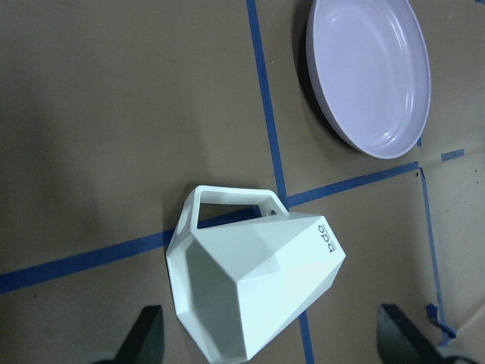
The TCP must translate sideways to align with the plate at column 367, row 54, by 122 mm to the right.
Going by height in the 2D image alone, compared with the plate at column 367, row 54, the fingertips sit lower.
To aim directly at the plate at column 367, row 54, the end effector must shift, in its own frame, up.
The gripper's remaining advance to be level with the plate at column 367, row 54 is 240 mm.
